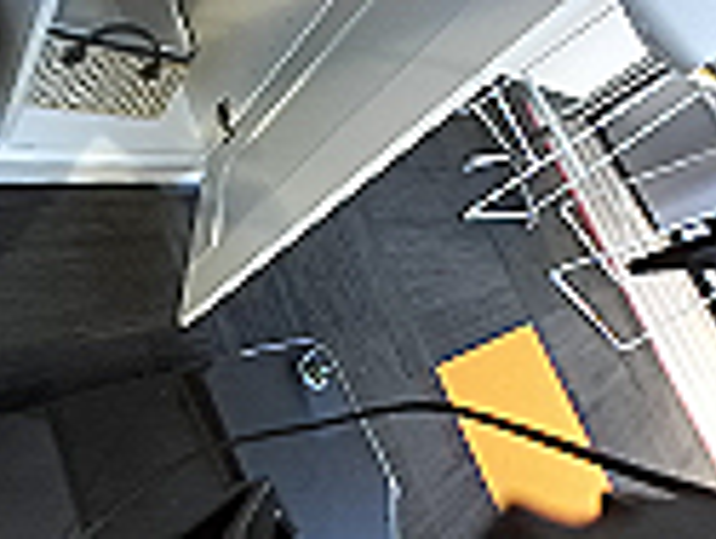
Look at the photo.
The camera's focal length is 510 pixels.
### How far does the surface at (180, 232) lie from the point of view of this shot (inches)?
~42.7 in

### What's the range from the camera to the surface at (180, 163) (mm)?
~1074 mm

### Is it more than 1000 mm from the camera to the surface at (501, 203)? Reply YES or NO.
YES

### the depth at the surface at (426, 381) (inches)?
~54.4 in

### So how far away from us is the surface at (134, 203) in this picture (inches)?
~41.0 in

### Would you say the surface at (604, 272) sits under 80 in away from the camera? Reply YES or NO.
NO

